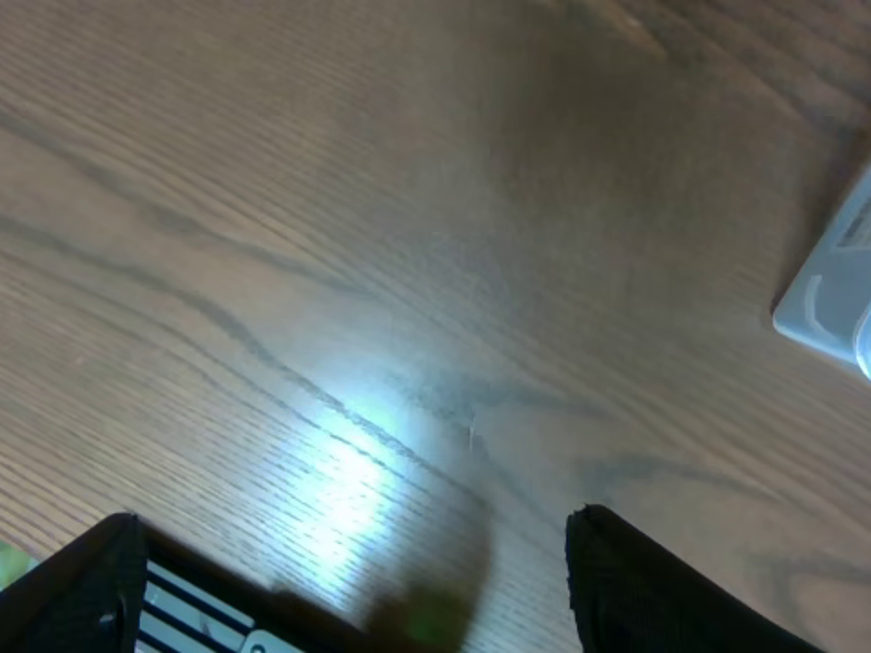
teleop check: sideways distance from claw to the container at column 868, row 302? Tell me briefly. 0.189 metres to the right to line up with the container at column 868, row 302.
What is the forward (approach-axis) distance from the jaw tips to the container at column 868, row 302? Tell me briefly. Roughly 0.136 metres ahead of the tips.
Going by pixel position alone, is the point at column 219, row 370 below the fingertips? No.
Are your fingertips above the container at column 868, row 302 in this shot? No.
